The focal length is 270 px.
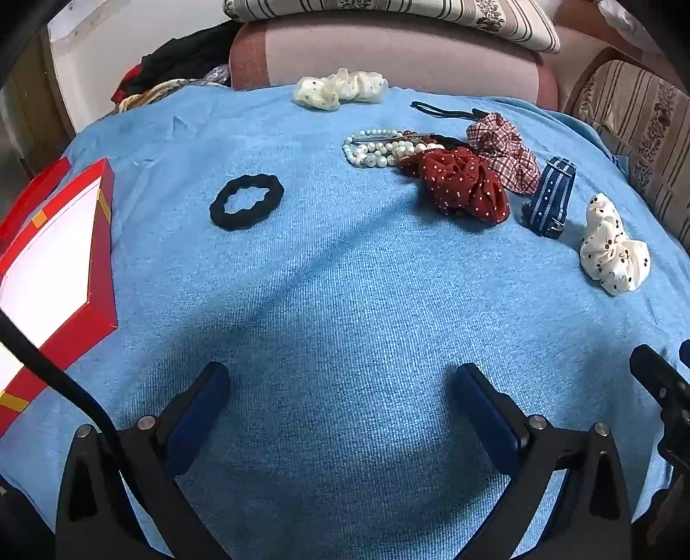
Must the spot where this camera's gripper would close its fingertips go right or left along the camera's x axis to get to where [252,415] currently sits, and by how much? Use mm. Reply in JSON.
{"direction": "left", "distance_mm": 35}

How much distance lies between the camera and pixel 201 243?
0.139 m

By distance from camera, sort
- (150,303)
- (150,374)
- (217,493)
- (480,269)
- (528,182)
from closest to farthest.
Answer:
(217,493) → (150,374) → (150,303) → (480,269) → (528,182)

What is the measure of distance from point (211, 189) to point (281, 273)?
0.100m

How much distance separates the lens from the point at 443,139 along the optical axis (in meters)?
0.194

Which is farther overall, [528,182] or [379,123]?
[379,123]

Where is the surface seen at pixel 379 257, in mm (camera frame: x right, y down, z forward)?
(19, -16, 137)

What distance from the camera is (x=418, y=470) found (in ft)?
0.268

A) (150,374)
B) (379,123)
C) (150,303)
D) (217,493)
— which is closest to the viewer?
(217,493)

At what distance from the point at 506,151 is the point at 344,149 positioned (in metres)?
0.149

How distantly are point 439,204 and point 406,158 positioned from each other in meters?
0.052

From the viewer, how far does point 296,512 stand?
7.2 cm

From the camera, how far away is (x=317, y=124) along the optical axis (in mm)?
226

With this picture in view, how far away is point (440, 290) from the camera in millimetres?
127

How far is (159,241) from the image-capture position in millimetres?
140

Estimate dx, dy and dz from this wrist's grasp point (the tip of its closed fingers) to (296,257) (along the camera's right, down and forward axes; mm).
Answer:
(-24, -51, 3)

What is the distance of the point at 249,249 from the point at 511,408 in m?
0.140

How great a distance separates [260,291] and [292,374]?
1.68 inches

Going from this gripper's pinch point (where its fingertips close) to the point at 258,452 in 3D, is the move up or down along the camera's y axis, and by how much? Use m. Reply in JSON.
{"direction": "down", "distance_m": 0.028}

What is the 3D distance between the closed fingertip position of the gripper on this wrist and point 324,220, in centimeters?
7.8

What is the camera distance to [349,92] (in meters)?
0.273

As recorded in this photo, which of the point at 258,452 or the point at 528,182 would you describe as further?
the point at 528,182

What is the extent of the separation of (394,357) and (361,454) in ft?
0.140

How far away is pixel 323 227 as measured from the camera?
147mm

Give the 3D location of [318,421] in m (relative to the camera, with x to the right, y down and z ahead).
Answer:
(-0.009, 0.051, 0.093)

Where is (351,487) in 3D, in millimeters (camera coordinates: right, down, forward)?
(3, 74, 78)

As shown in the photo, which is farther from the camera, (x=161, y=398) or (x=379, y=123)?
(x=379, y=123)
